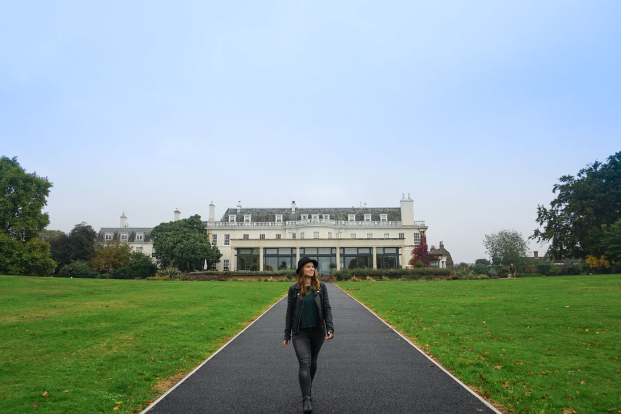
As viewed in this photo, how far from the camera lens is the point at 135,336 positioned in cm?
1156

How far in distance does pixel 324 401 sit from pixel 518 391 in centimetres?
319

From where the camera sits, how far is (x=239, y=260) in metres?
58.9

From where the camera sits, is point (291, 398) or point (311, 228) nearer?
point (291, 398)

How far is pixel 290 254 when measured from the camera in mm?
59811

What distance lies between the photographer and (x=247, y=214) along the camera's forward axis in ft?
248

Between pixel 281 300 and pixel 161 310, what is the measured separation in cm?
824

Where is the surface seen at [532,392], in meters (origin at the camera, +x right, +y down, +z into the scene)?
(3.55, 2.97, 6.87)

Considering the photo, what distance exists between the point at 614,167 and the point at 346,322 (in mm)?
46298

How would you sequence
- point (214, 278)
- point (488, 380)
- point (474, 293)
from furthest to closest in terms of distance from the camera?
point (214, 278), point (474, 293), point (488, 380)

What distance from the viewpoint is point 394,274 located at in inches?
1906

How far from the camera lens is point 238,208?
254ft

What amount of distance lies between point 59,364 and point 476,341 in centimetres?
975

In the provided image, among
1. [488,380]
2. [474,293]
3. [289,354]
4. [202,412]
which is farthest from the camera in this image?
[474,293]

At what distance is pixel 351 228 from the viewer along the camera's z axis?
7316cm

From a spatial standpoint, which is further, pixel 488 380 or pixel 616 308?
pixel 616 308

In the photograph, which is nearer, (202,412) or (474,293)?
(202,412)

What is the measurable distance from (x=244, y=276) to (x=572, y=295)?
35.0 metres

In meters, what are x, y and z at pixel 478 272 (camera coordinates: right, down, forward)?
(20.15, 7.91, 51.04)

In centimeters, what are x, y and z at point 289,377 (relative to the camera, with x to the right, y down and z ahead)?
(-40, 316, 781)

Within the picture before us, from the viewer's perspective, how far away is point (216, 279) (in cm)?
4942

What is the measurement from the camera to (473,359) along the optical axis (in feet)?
29.8

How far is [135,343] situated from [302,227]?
57823mm
